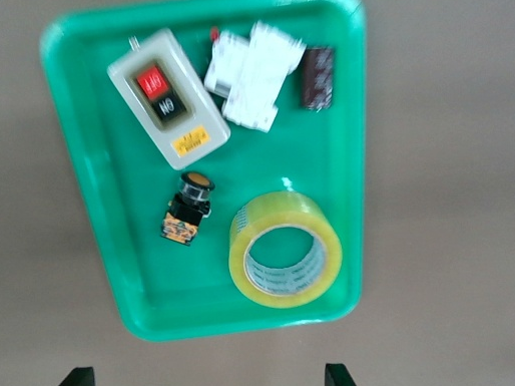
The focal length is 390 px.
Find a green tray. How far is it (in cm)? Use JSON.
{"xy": [174, 291], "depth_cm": 44.5}
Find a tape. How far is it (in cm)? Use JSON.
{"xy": [295, 286], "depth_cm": 40.4}
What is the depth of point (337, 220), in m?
0.408
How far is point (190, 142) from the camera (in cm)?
32.2
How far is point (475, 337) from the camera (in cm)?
49.6
